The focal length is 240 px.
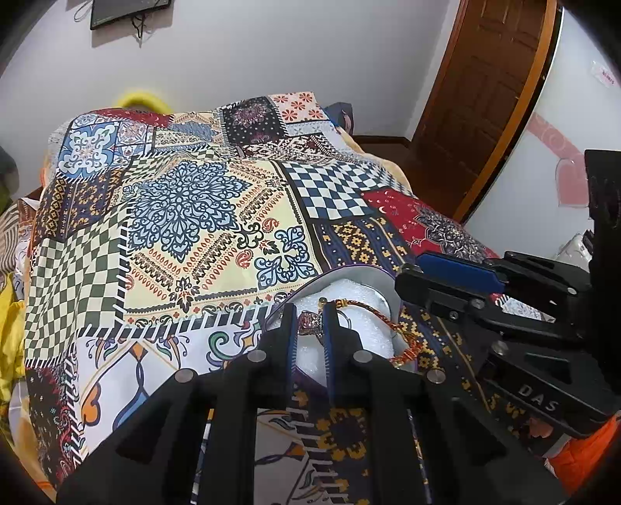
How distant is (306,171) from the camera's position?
0.906ft

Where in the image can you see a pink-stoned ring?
(309, 323)

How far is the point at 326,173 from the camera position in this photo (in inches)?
11.33

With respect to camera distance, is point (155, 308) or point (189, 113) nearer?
point (155, 308)

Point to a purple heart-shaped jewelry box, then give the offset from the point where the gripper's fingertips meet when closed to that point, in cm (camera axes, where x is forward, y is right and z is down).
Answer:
(351,275), offset (4.0, 2.9, -1.7)

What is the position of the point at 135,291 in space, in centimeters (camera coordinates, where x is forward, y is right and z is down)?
(15.0, -13.9, 3.2)

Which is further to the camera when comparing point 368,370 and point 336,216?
point 336,216

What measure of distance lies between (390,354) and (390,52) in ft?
5.84

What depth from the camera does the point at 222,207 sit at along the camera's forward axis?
204 millimetres

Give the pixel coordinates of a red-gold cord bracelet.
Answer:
(379, 313)

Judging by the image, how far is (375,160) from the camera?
18.19 inches

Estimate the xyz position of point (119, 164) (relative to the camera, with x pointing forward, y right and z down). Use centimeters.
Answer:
(29.7, -33.6, -15.1)

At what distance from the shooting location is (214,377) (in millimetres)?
68

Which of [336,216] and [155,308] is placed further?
[336,216]

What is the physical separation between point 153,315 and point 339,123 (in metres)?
1.31

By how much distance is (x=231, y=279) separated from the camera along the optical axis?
177 mm

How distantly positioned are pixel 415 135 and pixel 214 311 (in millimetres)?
2131

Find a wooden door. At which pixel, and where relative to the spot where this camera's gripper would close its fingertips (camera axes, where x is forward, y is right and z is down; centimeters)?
[477,97], offset (97.2, 116.2, -110.2)

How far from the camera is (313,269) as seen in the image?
0.20 meters

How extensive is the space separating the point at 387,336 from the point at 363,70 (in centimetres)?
163.9

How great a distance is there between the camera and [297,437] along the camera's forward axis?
0.12 m
